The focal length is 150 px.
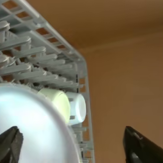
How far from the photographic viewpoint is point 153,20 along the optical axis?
1.958 feet

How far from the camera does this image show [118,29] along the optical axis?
0.632 meters

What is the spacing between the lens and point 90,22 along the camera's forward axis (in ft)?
1.856

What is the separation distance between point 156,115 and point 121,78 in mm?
219

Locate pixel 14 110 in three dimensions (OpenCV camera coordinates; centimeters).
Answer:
(-8.0, 3.4, 16.9)

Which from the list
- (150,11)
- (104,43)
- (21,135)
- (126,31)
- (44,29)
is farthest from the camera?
(104,43)

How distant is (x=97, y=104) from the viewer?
725mm

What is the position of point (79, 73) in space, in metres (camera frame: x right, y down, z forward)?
(-0.008, -0.031, 0.550)

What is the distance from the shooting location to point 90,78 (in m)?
0.752

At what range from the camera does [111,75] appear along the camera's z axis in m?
0.725

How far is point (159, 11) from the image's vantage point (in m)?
0.538

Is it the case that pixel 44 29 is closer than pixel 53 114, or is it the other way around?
pixel 53 114

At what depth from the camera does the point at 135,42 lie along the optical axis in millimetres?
714

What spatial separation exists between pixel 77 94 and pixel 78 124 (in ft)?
0.378

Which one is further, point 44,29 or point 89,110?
point 89,110

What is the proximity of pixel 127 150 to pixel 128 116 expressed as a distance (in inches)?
24.75

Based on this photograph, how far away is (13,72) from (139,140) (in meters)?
0.238

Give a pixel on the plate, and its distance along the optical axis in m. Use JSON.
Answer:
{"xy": [18, 122], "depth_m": 0.171}
